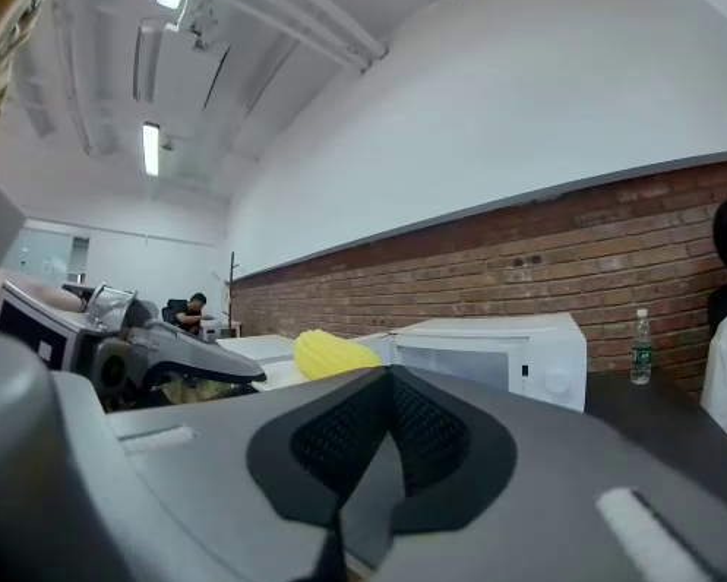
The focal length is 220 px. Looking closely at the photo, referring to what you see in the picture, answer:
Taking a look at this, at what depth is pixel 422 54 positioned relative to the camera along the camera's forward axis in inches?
32.91

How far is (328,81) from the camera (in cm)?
156.9

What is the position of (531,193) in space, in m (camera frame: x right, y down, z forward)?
(0.591, -0.332, 0.593)

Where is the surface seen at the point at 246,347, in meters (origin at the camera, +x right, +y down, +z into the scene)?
(-0.921, 0.456, 1.675)

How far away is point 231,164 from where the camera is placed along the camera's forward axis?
2.921 metres

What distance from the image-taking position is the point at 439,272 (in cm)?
99.6

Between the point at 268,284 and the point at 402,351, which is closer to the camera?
the point at 402,351

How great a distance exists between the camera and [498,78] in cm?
57.6

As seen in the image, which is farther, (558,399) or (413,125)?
(413,125)

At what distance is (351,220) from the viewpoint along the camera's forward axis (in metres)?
1.253

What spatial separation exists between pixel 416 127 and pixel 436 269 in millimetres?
735

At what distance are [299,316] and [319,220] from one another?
911 mm

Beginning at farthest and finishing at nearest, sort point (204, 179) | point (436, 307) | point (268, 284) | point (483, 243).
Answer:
point (204, 179) > point (268, 284) > point (436, 307) > point (483, 243)

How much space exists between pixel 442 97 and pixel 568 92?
1.917 ft

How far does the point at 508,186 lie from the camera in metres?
0.631

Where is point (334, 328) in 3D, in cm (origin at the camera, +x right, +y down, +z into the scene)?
(-21.0, 26.8, 159.6)

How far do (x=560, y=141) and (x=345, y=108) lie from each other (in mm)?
1483

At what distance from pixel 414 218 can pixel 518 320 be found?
24.80 inches

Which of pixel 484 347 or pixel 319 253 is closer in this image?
pixel 484 347

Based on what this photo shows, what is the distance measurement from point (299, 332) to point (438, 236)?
1.507 metres

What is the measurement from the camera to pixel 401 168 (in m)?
0.982

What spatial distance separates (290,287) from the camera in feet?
6.932

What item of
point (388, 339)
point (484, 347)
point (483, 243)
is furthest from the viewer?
point (483, 243)
